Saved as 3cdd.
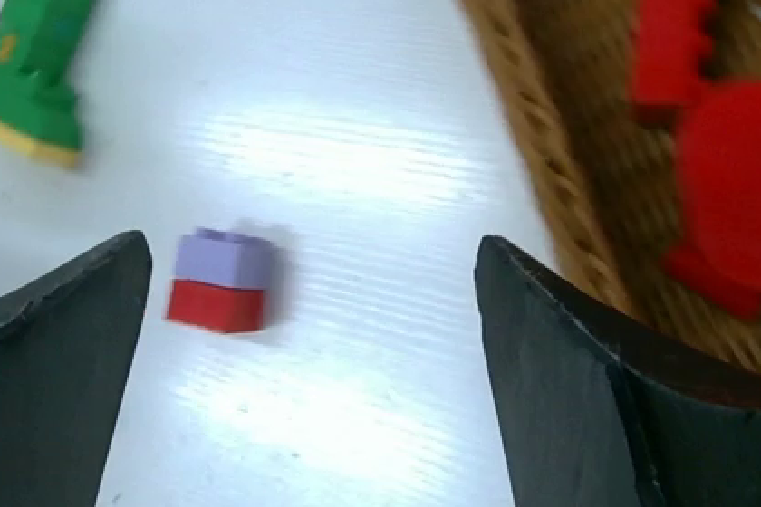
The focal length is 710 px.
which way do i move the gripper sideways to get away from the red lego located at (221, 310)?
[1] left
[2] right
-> [2]
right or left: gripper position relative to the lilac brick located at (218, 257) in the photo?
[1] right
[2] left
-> [1]
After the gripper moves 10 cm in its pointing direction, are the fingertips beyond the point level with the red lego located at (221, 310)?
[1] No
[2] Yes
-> [2]
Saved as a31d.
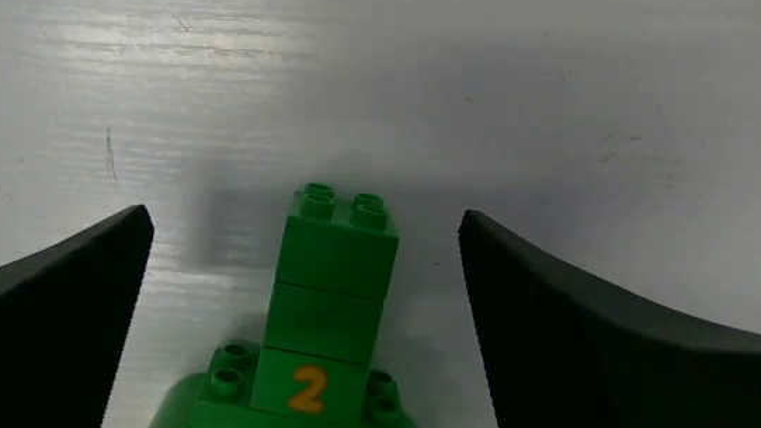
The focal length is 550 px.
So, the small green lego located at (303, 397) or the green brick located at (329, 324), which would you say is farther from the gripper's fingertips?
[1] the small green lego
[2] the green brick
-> [1]
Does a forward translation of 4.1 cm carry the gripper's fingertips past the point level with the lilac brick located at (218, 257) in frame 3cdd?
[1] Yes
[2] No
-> [2]
